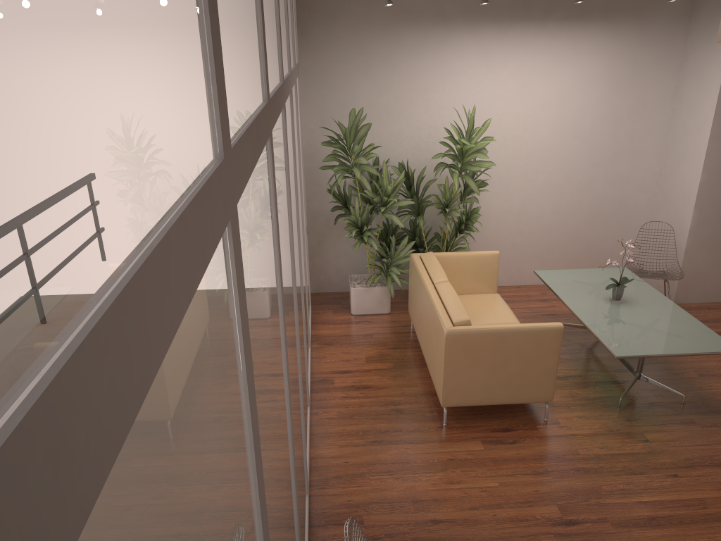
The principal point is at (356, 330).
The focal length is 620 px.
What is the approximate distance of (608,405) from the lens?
195 inches

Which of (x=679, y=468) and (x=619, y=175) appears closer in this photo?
(x=679, y=468)

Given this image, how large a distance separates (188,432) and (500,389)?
412 centimetres

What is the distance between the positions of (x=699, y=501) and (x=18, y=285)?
4.41 m

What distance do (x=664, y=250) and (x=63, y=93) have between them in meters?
7.06

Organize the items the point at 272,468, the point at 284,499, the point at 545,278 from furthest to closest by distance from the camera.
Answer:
1. the point at 545,278
2. the point at 284,499
3. the point at 272,468

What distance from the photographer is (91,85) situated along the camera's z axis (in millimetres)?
439

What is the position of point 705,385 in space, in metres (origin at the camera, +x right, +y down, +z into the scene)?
(2.92, 0.46, 5.20)

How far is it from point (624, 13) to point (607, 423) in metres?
4.20

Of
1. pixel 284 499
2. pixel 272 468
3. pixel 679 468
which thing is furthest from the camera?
pixel 679 468

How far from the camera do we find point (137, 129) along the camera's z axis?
55 centimetres

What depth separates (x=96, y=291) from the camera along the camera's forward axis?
432 mm

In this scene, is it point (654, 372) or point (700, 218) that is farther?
point (700, 218)

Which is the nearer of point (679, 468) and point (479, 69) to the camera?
point (679, 468)

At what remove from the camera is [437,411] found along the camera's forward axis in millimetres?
4894

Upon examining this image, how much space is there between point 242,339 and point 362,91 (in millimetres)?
5786

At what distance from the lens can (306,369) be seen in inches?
182

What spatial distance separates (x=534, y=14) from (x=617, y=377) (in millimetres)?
3649

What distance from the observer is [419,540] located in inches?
143

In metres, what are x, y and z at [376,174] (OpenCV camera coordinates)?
(0.19, -1.49, 5.91)

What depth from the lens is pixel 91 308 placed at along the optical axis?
422 mm

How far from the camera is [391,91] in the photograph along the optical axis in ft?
20.9

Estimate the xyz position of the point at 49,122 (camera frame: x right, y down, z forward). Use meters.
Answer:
(-0.18, -0.12, 0.37)
